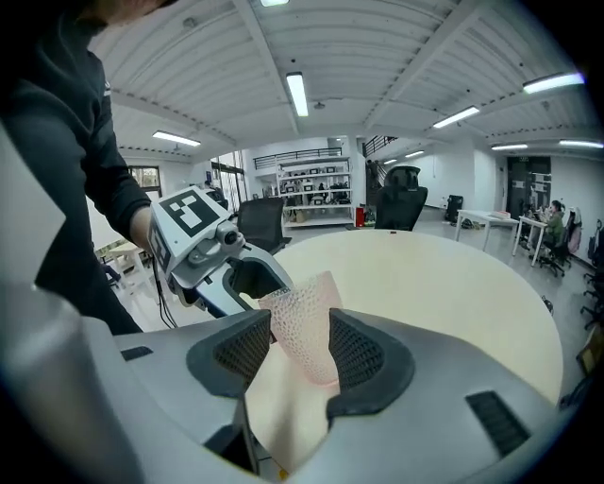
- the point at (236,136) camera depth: 342.4 cm.
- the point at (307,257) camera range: 58.4 cm.
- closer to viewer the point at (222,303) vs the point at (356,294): The point at (222,303).
